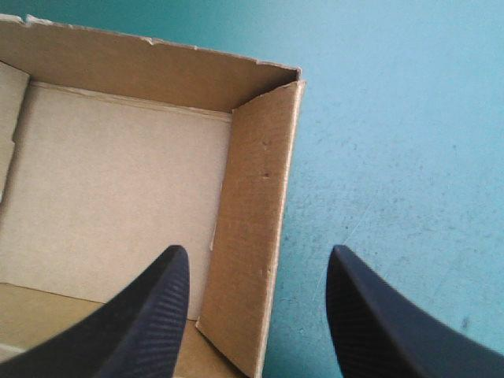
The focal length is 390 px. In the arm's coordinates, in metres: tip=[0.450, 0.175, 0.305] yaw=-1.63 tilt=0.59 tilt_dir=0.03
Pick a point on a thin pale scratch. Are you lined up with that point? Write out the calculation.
Thin pale scratch: pixel (356, 227)
Where the gripper would land: (261, 266)
Offset right in the image ~ 0.078 m
Offset up in the image ~ 0.033 m
Image right, in the arm's axes = (cos(yaw), sin(yaw)) = (cos(-1.63), sin(-1.63)) = (-0.059, -0.998)
Image up, in the arm's axes = (-sin(yaw), cos(yaw)) = (0.998, -0.059)
Move = offset right * image right + offset up * image up = 0.078 * (-0.059, -0.998) + 0.033 * (0.998, -0.059) = (0.028, -0.080) m
Goal = tip + move = (0.450, 0.175) + (0.028, -0.080) = (0.478, 0.095) m
Length of the move = sqrt(0.028**2 + (-0.080)**2) = 0.085 m
Lined up (within 0.02 m)? 0.085 >= 0.02, so no
